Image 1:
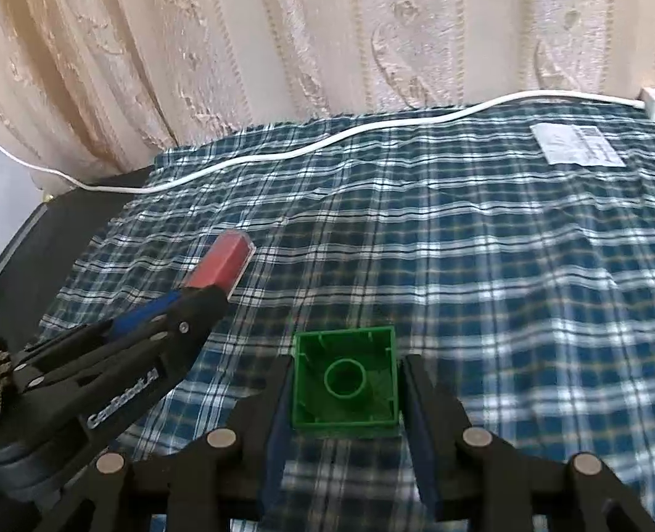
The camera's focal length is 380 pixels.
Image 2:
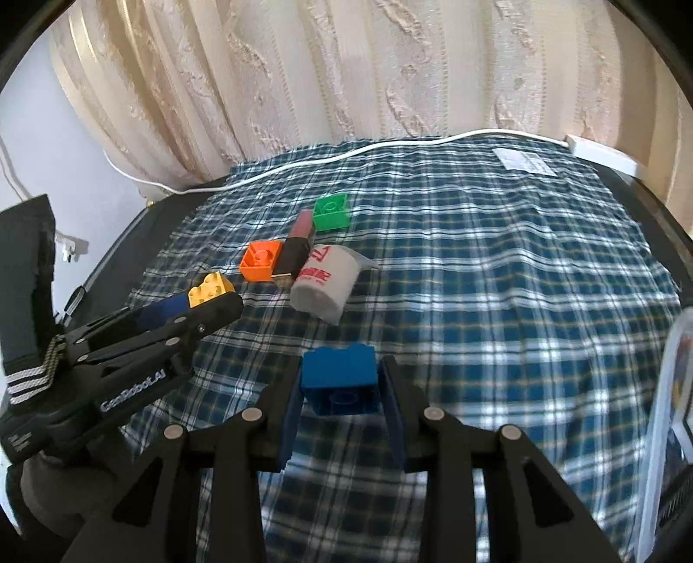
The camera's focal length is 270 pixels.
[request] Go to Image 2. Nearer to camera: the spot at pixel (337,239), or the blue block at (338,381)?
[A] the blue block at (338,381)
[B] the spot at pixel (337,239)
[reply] A
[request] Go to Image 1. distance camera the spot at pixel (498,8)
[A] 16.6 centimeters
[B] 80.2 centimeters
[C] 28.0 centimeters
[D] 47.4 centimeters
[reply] C
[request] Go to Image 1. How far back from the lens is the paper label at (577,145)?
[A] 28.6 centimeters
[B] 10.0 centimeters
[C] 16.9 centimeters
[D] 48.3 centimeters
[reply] A
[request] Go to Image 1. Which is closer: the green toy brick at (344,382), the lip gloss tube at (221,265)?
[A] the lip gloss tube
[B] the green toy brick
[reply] B
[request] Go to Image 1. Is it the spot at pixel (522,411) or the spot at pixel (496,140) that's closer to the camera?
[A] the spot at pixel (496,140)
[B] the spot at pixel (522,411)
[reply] B
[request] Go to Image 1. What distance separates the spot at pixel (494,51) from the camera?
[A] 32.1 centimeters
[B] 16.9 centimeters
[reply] A
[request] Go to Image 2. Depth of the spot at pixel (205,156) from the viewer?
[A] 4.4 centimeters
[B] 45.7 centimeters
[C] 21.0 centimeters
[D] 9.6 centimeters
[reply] B
